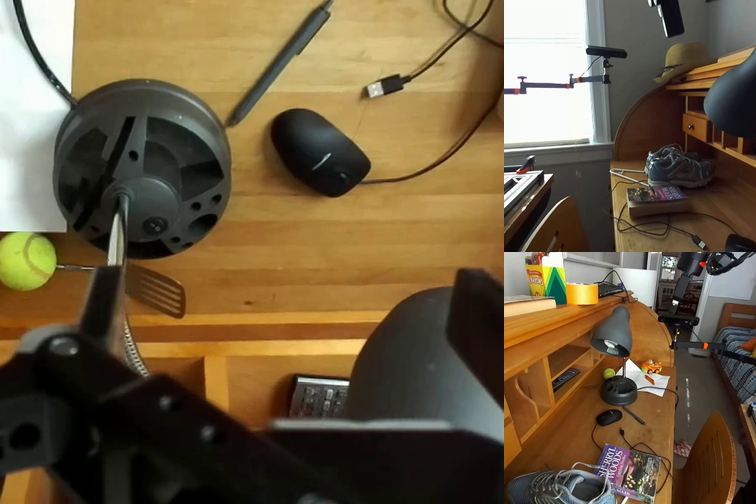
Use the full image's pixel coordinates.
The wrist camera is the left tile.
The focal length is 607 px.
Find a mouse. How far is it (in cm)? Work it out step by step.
Location: (320, 152)
Edges: (274, 117), (355, 186)
Size in pixels = sqrt((355 - 274)**2 + (186 - 117)**2) = 106 px
Actual size ~ 10.3 cm
Distance = focal length * actual size / size in pixels = 607 * 10.3 / 106 = 59.0 cm
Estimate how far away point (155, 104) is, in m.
0.518
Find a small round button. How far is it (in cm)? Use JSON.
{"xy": [153, 224], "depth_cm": 53.2}
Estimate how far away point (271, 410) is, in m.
0.561
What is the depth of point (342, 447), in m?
0.091
